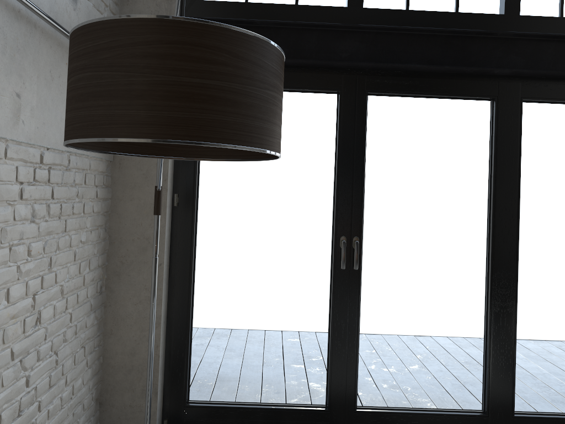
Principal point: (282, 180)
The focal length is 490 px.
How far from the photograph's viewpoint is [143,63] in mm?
1035

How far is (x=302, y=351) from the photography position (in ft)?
16.9

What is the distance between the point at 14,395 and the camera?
1.91m

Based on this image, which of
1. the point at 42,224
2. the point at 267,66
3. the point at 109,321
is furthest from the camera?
the point at 109,321

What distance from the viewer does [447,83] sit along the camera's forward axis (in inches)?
124

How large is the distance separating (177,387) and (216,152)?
2.08m

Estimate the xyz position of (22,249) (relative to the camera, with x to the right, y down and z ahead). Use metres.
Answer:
(-1.03, 0.27, 1.93)

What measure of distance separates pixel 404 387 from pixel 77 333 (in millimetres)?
2752

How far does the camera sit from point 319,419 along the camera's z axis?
3071 mm

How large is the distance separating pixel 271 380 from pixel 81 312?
206 cm

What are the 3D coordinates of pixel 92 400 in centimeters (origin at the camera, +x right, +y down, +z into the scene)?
(-108, 126, 279)

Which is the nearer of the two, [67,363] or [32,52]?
[32,52]

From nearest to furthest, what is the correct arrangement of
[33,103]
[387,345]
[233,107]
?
[233,107], [33,103], [387,345]

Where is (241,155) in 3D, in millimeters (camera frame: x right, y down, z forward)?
(-129, -78, 1536)

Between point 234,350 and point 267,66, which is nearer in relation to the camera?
point 267,66

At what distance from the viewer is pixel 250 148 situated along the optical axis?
44.2 inches

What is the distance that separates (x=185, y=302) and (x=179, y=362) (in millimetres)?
376

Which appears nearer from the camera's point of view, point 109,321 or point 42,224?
point 42,224

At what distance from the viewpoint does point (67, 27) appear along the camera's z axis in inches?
88.6

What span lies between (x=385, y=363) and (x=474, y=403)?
3.22 feet

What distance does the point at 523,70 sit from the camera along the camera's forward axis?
3052mm

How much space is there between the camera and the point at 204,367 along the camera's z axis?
171 inches

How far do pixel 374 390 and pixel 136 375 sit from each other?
79.5 inches
